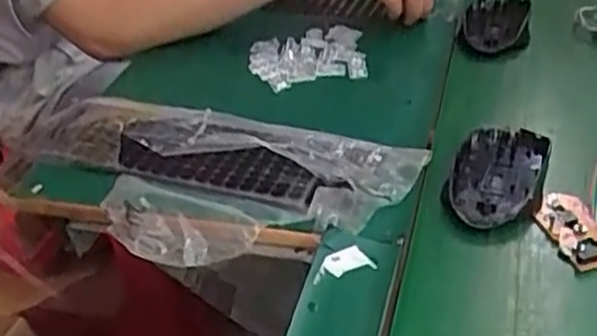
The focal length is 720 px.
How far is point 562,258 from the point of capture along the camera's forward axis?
0.446 m

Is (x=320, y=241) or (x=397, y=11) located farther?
(x=397, y=11)

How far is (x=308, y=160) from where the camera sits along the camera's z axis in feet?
1.689

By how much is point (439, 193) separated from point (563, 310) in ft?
0.417

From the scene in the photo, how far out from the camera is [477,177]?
513 millimetres

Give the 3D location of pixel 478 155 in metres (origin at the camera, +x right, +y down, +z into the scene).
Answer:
(0.134, -0.009, 0.534)

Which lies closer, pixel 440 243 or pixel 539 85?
pixel 440 243

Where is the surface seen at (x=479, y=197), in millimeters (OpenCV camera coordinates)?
(126, 21, 499)

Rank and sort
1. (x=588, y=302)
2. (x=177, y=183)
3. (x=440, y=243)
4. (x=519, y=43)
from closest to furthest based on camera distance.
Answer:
1. (x=588, y=302)
2. (x=440, y=243)
3. (x=177, y=183)
4. (x=519, y=43)

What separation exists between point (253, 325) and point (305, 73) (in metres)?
0.225

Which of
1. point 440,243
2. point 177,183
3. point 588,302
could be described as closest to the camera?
point 588,302

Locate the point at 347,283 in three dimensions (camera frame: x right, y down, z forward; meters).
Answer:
(0.030, 0.071, 0.443)

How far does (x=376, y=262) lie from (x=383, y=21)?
0.330 meters

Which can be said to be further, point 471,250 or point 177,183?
point 177,183

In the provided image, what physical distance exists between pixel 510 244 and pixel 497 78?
0.282 m

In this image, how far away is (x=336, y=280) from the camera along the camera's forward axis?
445 mm

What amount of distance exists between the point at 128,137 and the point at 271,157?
12.8 centimetres

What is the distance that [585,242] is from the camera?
1.476 feet

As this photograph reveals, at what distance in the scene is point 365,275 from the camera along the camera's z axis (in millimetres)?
448

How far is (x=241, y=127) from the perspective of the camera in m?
0.560

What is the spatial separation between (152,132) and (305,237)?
0.561 ft

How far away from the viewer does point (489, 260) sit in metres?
0.443

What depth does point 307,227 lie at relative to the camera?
47.8 centimetres
